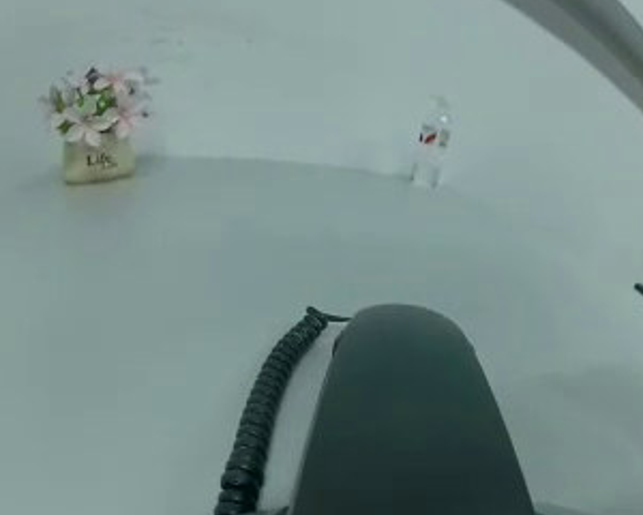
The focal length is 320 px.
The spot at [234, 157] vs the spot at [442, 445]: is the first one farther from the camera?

yes

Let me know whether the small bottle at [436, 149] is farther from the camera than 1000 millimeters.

no

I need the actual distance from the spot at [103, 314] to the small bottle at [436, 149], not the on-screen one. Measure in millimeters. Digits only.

698

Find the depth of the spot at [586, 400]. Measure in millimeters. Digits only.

162

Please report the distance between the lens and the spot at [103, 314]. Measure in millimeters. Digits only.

207

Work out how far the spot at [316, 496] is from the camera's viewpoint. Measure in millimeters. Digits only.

73

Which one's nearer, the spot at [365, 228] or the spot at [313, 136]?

spot at [365, 228]

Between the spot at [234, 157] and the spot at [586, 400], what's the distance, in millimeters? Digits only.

771

